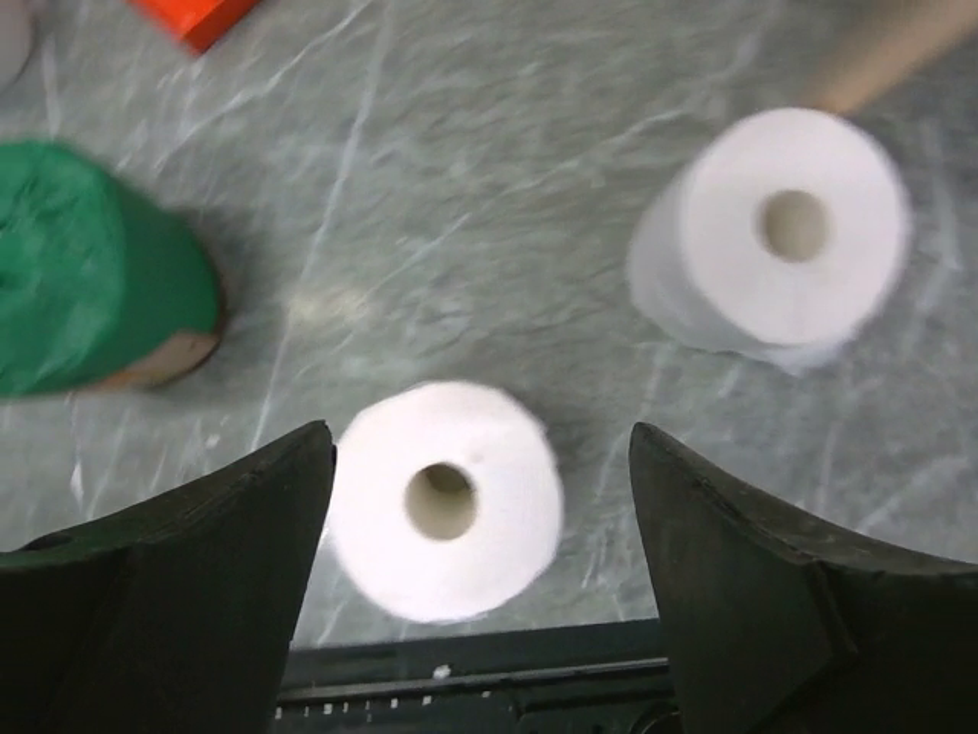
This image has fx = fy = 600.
Input: With the camera at the origin and axes x right, y forward, z up, what are the coordinates of the white paper towel roll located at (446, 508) in centimetres?
Output: [-2.6, 29.4, -7.1]
Input: What move, in centimetres along the camera axes (x right, y forward, z up), would bring the gripper's fingertips exactly to the green canister?
Output: [-16.7, 11.3, 5.2]
